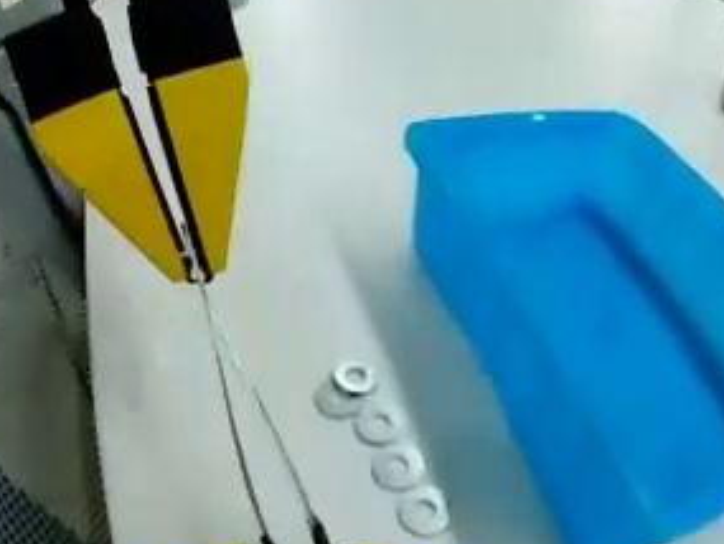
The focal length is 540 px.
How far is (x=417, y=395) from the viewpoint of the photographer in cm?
17.9

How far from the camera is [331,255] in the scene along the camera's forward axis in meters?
0.225

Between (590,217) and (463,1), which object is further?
(463,1)

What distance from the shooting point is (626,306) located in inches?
8.15

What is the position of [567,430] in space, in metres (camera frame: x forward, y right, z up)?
(0.131, 0.055, -0.041)

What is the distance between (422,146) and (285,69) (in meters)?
0.208

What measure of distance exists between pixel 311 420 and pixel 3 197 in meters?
0.169

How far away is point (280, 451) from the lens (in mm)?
161

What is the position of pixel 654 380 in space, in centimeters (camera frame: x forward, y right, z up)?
(18.1, 11.3, -3.9)

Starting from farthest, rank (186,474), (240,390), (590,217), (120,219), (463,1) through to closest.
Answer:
(463,1) → (590,217) → (240,390) → (186,474) → (120,219)

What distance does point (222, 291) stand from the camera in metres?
0.209

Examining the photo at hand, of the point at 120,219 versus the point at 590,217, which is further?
the point at 590,217

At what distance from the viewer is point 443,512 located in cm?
14.8

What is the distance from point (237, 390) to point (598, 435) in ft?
0.382

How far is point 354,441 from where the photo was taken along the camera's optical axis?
165 mm

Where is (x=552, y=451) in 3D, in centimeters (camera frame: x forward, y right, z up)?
(14.1, 5.6, -5.0)

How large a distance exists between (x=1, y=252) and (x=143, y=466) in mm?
113

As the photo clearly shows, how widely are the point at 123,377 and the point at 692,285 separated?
23.1 cm

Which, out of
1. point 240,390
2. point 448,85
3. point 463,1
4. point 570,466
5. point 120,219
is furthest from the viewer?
point 463,1

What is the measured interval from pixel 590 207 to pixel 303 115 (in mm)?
172

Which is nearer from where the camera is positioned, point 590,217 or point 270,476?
point 270,476

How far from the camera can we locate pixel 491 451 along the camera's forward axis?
16.4 cm

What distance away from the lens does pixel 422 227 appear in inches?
8.46
